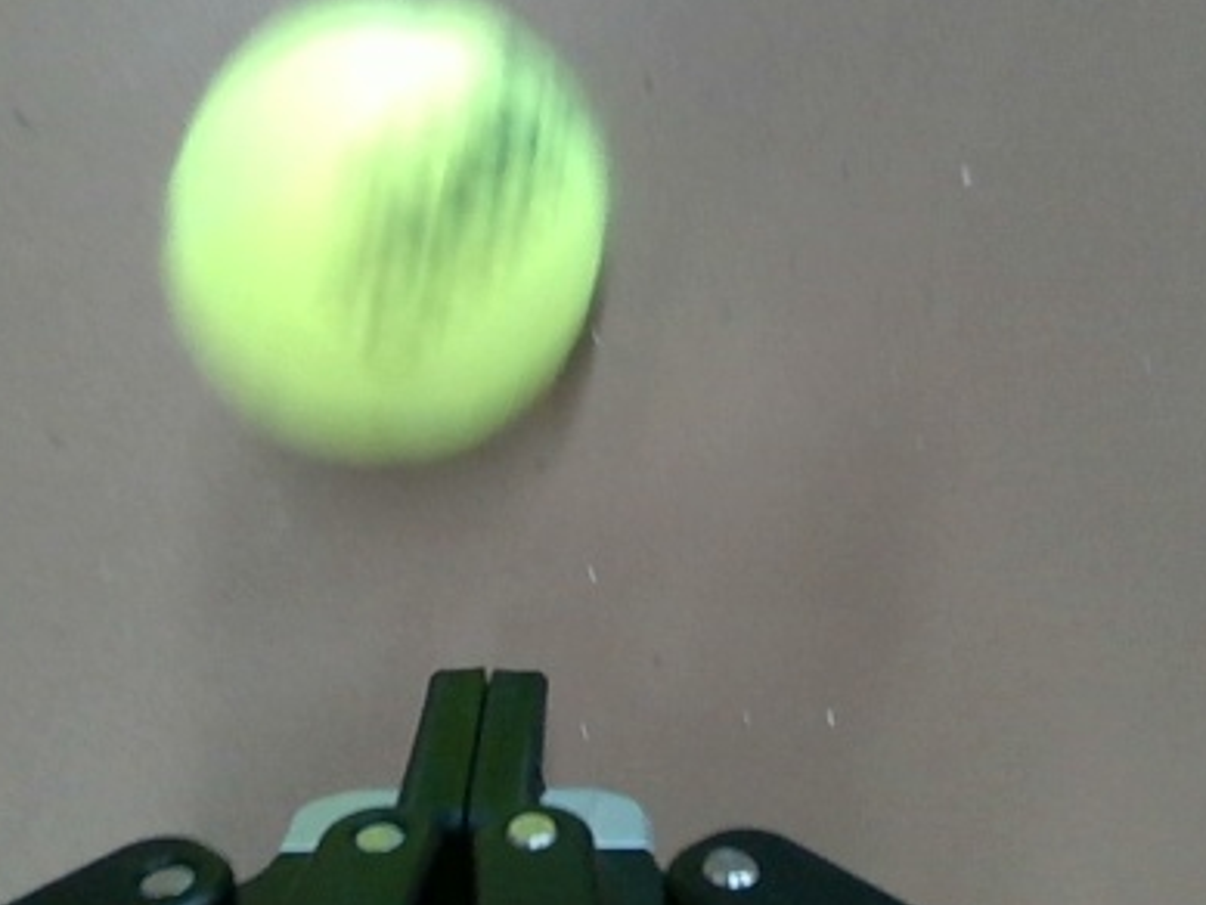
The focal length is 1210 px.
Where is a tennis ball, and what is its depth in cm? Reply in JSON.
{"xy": [385, 215], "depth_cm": 20.2}
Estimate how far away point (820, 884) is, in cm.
10.7
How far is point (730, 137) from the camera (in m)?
0.236
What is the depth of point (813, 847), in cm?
23.4
